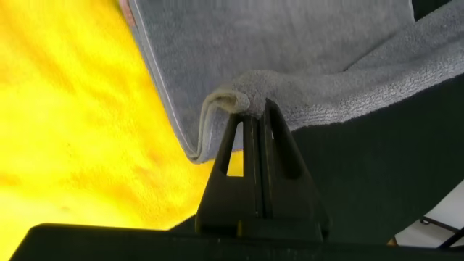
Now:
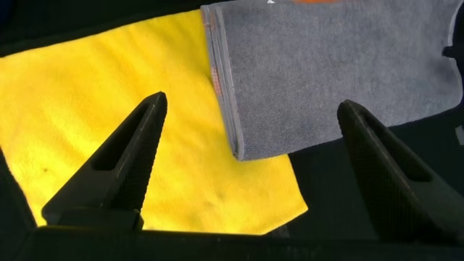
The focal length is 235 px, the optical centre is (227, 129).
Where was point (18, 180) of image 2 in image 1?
out of view
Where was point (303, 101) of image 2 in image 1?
[247, 29]
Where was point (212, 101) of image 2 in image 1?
[127, 37]
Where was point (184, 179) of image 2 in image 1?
[102, 141]
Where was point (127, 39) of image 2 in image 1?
out of view
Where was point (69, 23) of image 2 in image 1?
out of view
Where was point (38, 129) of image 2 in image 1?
out of view
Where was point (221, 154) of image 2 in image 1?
[149, 105]
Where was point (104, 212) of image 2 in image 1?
on the gripper
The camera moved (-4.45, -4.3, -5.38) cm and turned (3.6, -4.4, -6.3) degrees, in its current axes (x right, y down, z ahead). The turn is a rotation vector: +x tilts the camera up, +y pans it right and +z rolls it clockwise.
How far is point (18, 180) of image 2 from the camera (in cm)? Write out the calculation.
In image 1: out of view, so can't triangulate
Depth by eye ≈ 22.6 cm
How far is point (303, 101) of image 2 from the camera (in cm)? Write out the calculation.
In image 1: (247, 29)
Lens distortion: small
Corrected for the turn = (247, 29) rotated by (-3.6, 4.4, 6.3) degrees = (275, 49)
Parallax in y = 49 − 101 = -52 px
Pixels from centre = 49 − 129 = -80 px
Depth = (focal length × move down − pixels from centre × move ahead) ÷ parallax = (235 × (-4.3) − (-80) × (-5.38)) ÷ (-52) = (-1010.5 − 430.4) ÷ (-52) = -1440.9 ÷ (-52) = 27.7 cm
